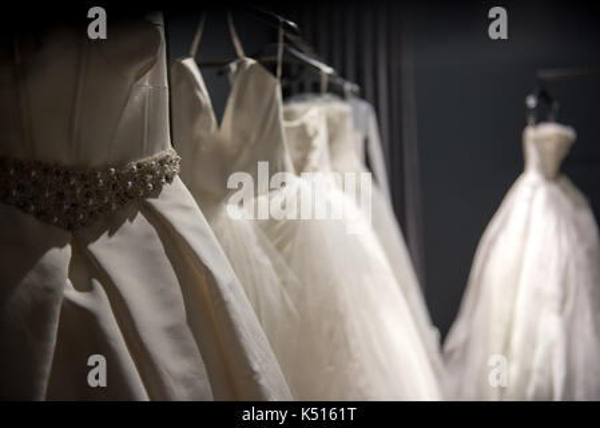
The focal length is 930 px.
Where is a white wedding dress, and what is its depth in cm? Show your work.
Position in the image: (214, 193)
Endpoints: (201, 27), (291, 385)
Size in pixels = √((291 - 201)² + (385 - 27)²) = 369 px
Physical size ≈ 95.4 cm
Depth = focal length × physical size / size in pixels = 930 × 95.4 / 369 = 240.4 cm
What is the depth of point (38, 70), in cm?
188.6
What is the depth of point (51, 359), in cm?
179.8
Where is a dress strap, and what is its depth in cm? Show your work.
Position in the image: (279, 50)
Endpoints: (278, 79), (279, 20)
Size in pixels = √((279 - 278)² + (79 - 20)²) = 59 px
Physical size ≈ 16.1 cm
Depth = focal length × physical size / size in pixels = 930 × 16.1 / 59 = 253.8 cm
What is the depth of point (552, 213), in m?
3.485
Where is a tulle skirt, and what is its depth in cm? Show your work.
Position in the image: (348, 306)
Endpoints: (291, 181), (388, 397)
Size in pixels = √((388 - 291)² + (397 - 181)²) = 237 px
Physical size ≈ 65.7 cm
Depth = focal length × physical size / size in pixels = 930 × 65.7 / 237 = 257.8 cm
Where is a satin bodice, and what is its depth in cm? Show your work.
Position in the image: (234, 130)
Endpoints: (218, 202), (239, 59)
Size in pixels = √((239 - 218)² + (202 - 59)²) = 145 px
Physical size ≈ 38.5 cm
Depth = focal length × physical size / size in pixels = 930 × 38.5 / 145 = 246.9 cm
